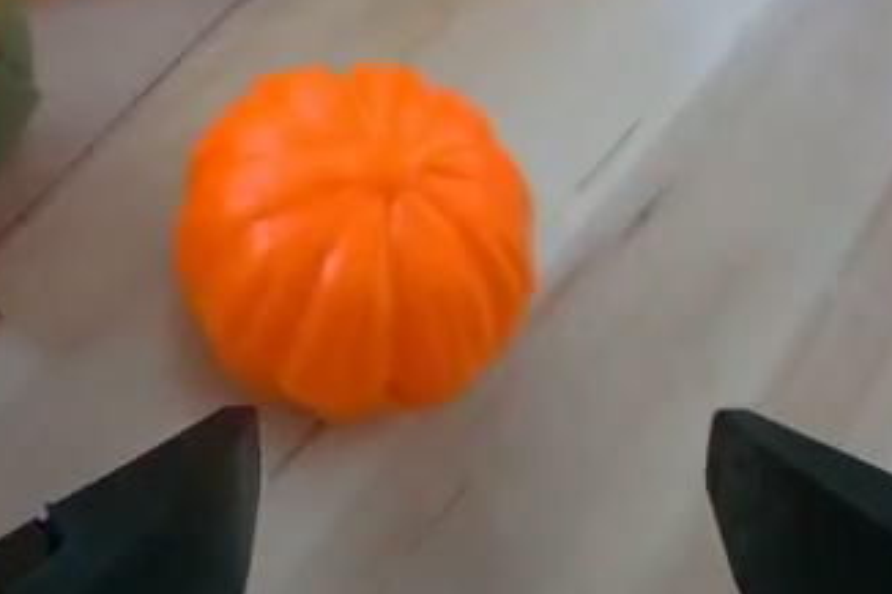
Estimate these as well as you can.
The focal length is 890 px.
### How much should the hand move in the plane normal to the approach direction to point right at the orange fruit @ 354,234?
left 1.7cm; up 2.4cm

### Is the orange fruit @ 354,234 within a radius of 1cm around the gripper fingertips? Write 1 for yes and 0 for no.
0

